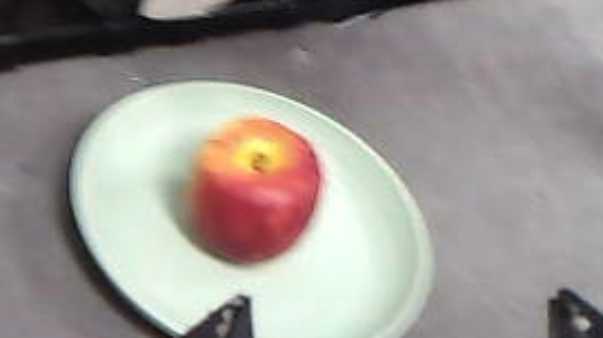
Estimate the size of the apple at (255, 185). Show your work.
Physical size ≈ 7.5 cm
Opposite edges: (239, 260), (269, 121)
Size in pixels = √((269 - 239)² + (260 - 121)²) = 142 px
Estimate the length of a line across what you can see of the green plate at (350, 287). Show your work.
Physical size ≈ 20.6 cm
Opposite edges: (72, 158), (427, 288)
Size in pixels = √((427 - 72)² + (288 - 158)²) = 378 px
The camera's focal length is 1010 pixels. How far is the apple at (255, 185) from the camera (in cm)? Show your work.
Distance = focal length × physical size / size in pixels = 1010 × 7.5 / 142 = 53.3 cm
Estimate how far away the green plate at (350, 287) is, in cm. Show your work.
Distance = focal length × physical size / size in pixels = 1010 × 20.6 / 378 = 55.0 cm
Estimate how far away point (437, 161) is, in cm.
69.0
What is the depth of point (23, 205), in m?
0.52
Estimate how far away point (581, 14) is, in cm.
93.4
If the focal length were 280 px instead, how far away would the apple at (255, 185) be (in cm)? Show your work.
Distance = focal length × physical size / size in pixels = 280 × 7.5 / 142 = 14.8 cm
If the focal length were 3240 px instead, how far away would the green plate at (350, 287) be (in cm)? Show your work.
Distance = focal length × physical size / size in pixels = 3240 × 20.6 / 378 = 176.6 cm
